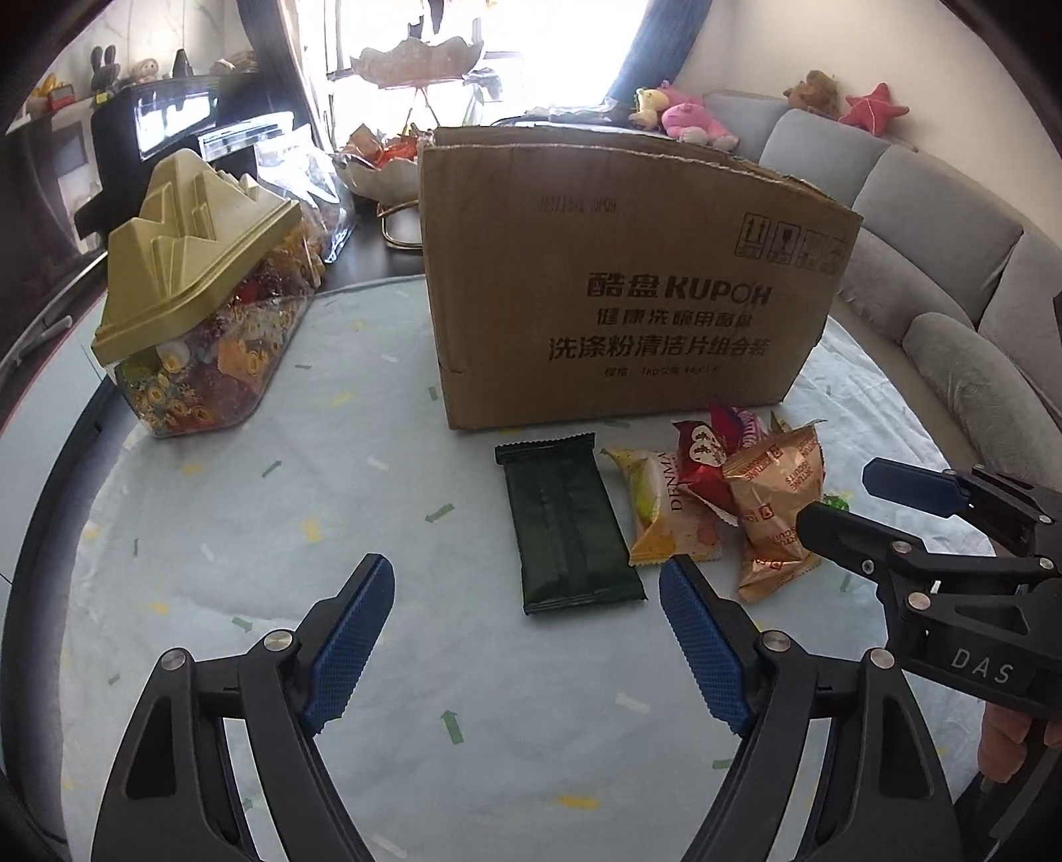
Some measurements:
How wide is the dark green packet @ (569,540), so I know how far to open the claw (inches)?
1.8 inches

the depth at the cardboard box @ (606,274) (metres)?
0.160 metres

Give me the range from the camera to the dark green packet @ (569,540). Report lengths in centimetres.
17.5 centimetres

